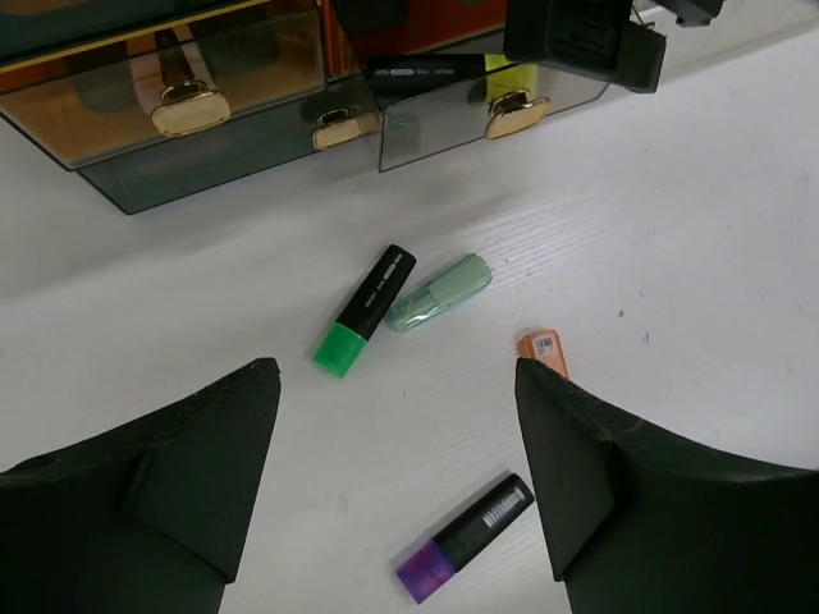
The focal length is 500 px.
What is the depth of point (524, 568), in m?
0.339
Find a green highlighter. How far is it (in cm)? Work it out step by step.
Pixel: (366, 311)
Endpoints: (325, 370), (404, 251)
Size in the image = sqrt((404 - 325)**2 + (370 - 251)**2) = 143 px
Real size ~ 10.3 cm
Depth = focal length * real size / size in the image = 500 * 10.3 / 143 = 36.0 cm
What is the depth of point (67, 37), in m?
0.220
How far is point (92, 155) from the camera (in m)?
0.287
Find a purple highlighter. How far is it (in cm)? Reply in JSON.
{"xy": [463, 537], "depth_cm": 32.7}
